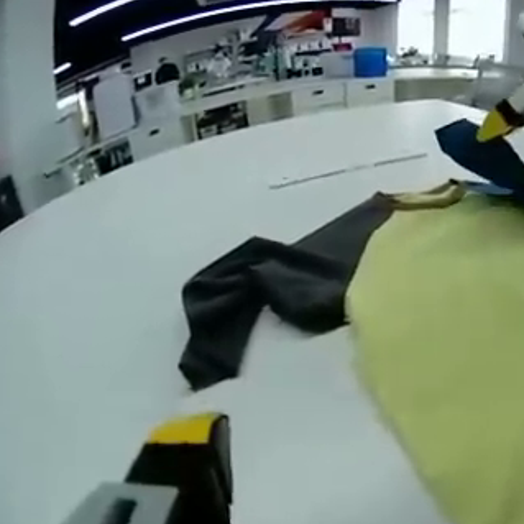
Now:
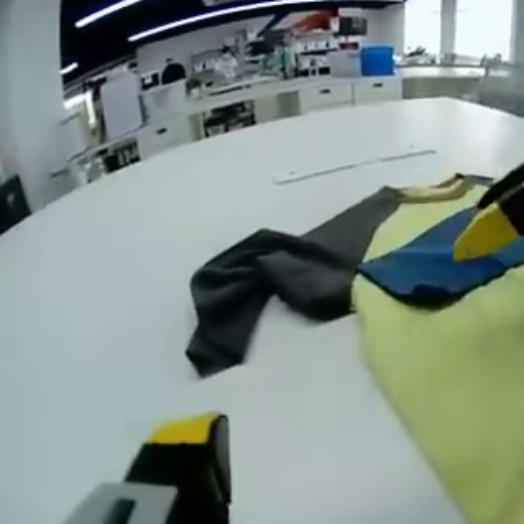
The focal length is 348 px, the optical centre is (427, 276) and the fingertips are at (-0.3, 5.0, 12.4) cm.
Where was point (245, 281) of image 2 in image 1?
[237, 292]
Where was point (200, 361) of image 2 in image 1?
[193, 375]
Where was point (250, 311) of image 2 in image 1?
[242, 322]
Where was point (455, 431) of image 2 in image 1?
[448, 442]
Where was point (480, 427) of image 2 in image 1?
[473, 439]
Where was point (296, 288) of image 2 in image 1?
[289, 298]
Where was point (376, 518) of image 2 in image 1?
out of view
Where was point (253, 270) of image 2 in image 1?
[245, 280]
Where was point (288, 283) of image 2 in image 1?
[280, 293]
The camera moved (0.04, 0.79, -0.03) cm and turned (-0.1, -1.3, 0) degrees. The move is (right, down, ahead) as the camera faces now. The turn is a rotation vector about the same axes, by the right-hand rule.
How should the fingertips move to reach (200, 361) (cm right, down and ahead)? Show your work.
Match in image 1: (193, 375)
Lens distortion: too large to triangulate
Depth ≈ 21.3 cm
Right of the camera ≈ -16.9 cm
Down from the camera ≈ 6.4 cm
Offset = (right, down, depth) − fingertips = (-16.9, 6.4, 21.3) − (-0.3, 5.0, 12.4) = (-16.6, 1.4, 8.9) cm
If I closed now, would that point be between the fingertips? no
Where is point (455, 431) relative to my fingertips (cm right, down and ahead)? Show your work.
Match in image 1: (448, 442)
Lens distortion: too large to triangulate
Depth ≈ 19.1 cm
Right of the camera ≈ 1.7 cm
Down from the camera ≈ 9.2 cm
Offset = (right, down, depth) − fingertips = (1.7, 9.2, 19.1) − (-0.3, 5.0, 12.4) = (2.0, 4.2, 6.7) cm
If I closed now, would that point be between the fingertips? no
